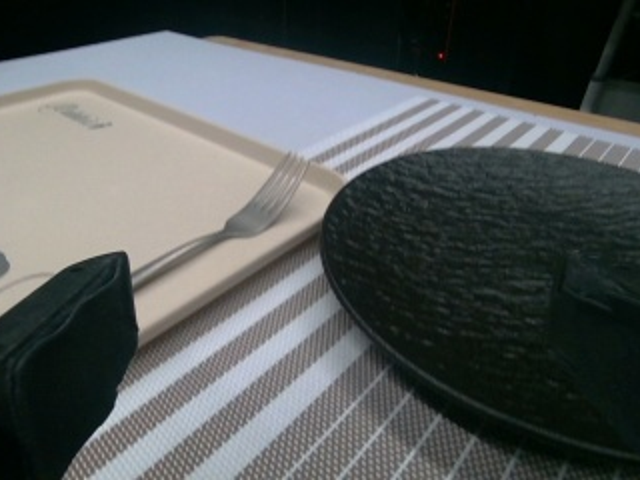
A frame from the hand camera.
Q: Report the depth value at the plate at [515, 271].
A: approx. 20.8 centimetres
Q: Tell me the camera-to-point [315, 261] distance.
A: approx. 22.8 centimetres
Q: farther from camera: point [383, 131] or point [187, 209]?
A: point [383, 131]
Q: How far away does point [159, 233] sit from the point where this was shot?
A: approx. 24.0 centimetres
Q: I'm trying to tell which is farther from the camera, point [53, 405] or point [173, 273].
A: point [173, 273]
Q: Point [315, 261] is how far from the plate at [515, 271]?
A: approx. 9.6 centimetres
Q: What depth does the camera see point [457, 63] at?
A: approx. 184.3 centimetres
